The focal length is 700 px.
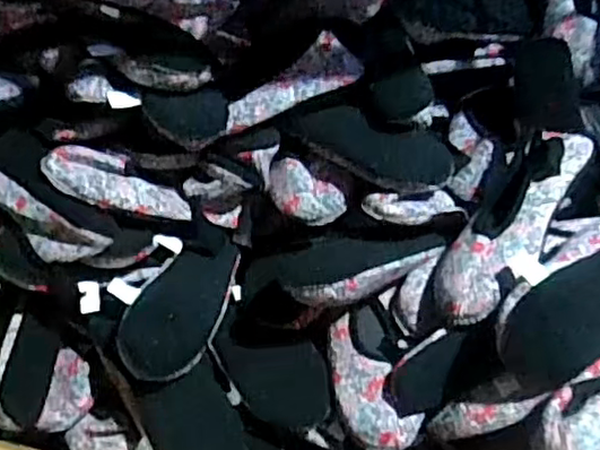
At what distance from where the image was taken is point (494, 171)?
2.523ft

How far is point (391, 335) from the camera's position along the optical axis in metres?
0.755

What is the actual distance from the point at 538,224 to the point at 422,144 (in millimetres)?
163

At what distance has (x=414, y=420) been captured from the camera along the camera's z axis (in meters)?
0.701

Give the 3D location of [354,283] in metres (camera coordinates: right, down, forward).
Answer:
(0.054, 0.058, 0.695)

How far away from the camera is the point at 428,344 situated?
693mm

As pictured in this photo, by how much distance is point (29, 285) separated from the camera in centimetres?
74.2

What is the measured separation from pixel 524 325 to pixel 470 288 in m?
0.067

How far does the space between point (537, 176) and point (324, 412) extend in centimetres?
33.6

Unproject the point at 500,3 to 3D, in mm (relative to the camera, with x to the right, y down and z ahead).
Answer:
(266, -294, 927)

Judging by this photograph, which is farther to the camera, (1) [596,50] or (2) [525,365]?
(1) [596,50]

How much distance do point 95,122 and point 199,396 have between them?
0.330m

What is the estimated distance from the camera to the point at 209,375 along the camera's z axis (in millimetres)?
749

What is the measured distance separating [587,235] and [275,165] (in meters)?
0.352

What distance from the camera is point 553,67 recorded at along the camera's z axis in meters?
0.834

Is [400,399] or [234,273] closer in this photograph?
[400,399]

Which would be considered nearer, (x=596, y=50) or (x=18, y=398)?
(x=18, y=398)

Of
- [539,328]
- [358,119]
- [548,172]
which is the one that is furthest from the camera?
[358,119]

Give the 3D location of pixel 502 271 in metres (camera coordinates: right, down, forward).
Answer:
(0.200, 0.046, 0.689)

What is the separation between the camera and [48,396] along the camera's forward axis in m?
0.770

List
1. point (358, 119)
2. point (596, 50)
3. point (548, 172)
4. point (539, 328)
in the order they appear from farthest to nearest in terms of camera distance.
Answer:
point (596, 50), point (358, 119), point (548, 172), point (539, 328)

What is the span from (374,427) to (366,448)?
0.82 inches

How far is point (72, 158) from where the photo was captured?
2.477 ft
